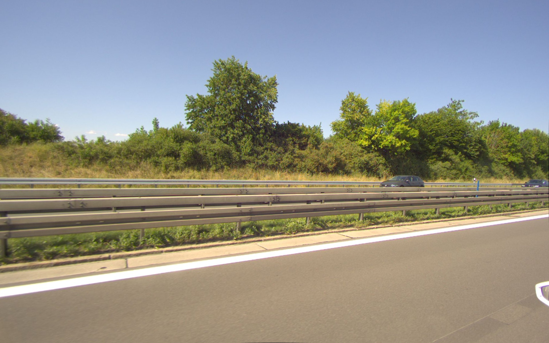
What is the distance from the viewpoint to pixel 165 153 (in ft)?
80.2

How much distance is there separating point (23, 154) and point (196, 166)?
11651mm

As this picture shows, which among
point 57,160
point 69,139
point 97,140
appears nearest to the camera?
point 57,160

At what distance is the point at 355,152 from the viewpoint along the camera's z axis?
3466 centimetres

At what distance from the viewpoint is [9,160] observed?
60.6 feet

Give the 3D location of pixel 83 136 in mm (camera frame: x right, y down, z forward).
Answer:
(-14060, -2607, 20462)

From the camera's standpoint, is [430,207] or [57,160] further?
[57,160]

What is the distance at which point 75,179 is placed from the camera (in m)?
15.6

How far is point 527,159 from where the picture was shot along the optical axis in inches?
2637

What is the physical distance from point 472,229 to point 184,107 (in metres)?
27.4

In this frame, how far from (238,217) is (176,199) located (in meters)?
1.34

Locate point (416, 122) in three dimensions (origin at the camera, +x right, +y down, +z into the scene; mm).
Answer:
(21052, -7314, 42259)

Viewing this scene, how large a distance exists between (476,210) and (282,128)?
23344mm

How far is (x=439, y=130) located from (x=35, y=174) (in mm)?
47619

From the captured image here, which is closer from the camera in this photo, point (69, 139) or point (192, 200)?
point (192, 200)

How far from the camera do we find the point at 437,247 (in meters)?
5.89

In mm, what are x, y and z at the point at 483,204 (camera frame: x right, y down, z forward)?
(8954, 1291, 12188)

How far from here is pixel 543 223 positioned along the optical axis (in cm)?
929

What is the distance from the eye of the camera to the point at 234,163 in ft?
87.2

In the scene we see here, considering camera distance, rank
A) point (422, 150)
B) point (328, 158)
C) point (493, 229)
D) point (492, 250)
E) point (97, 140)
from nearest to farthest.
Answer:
point (492, 250), point (493, 229), point (97, 140), point (328, 158), point (422, 150)

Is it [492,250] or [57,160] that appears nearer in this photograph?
[492,250]

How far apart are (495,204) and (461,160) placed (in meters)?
39.7

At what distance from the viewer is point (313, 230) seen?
7142 mm
